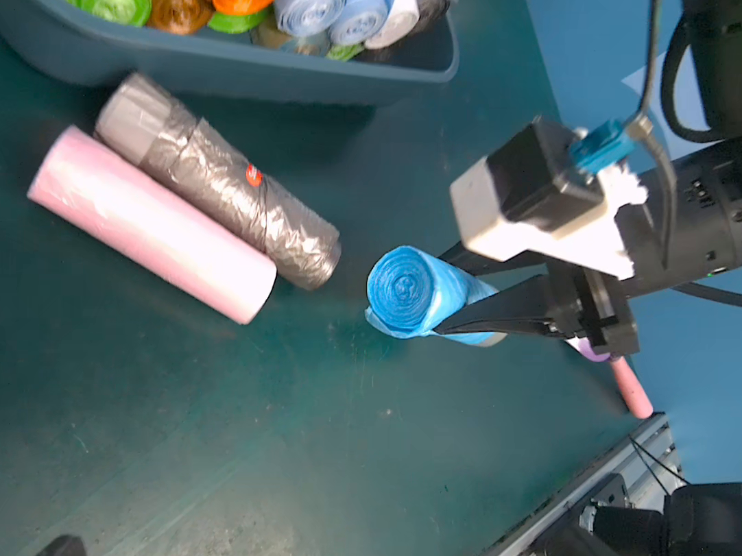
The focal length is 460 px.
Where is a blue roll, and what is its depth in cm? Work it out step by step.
Position in the image: (404, 289)
Endpoints: (406, 338), (443, 262)
Apparent size = sqrt((443 - 406)^2 + (338 - 262)^2) = 85 px
Actual size ≈ 4.6 cm
Depth = focal length * actual size / apparent size = 460 * 4.6 / 85 = 24.9 cm
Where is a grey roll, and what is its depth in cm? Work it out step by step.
Position in the image: (223, 183)
Endpoints: (109, 98), (335, 266)
Apparent size = sqrt((335 - 109)^2 + (266 - 98)^2) = 282 px
Actual size ≈ 15.3 cm
Depth = focal length * actual size / apparent size = 460 * 15.3 / 282 = 25.0 cm
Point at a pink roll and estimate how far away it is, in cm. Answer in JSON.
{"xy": [151, 224], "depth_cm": 23.0}
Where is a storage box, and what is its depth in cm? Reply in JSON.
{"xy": [164, 56], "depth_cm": 23.1}
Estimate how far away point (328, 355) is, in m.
0.324
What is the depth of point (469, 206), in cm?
17.3
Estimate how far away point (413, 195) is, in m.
0.420
